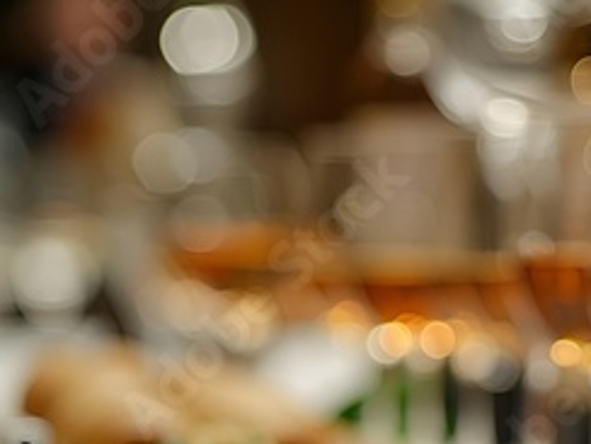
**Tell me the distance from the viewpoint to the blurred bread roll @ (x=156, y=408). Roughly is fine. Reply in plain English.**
In this image, the depth of the blurred bread roll @ (x=156, y=408) is roughly 1.3 meters.

